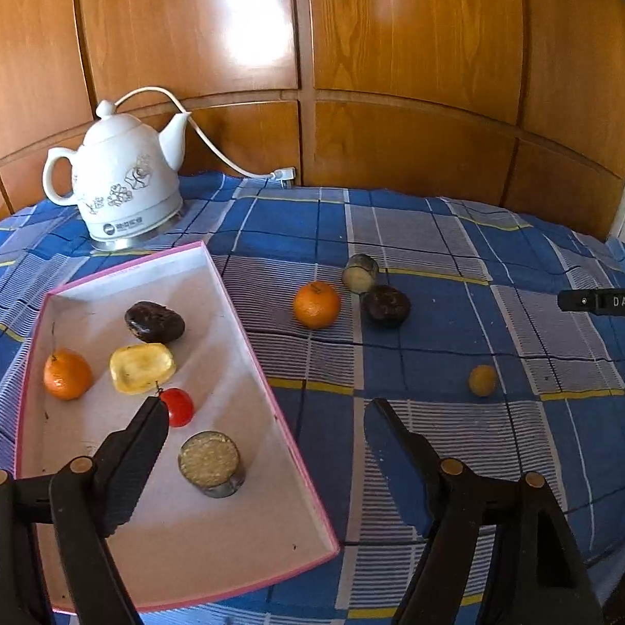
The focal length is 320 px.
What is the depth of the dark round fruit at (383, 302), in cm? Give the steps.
Real size: about 4.0 cm
Endpoints: (370, 289), (403, 322)
Apparent size = sqrt((403 - 370)^2 + (322 - 289)^2) = 47 px
Depth = focal length * real size / apparent size = 320 * 4.0 / 47 = 27.2 cm
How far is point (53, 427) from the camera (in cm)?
20.2
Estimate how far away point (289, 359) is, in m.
0.244
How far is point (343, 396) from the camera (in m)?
0.218
